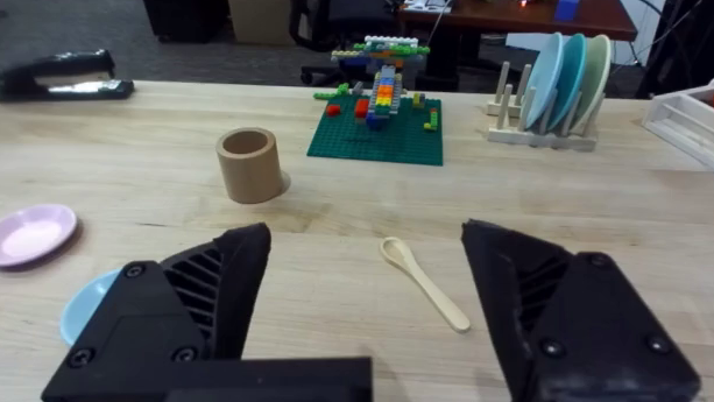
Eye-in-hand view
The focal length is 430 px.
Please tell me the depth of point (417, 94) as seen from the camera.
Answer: 61.2 cm
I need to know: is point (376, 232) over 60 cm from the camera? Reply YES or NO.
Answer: NO
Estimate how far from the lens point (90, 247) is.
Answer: 39.7 cm
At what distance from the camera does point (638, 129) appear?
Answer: 55.1 cm
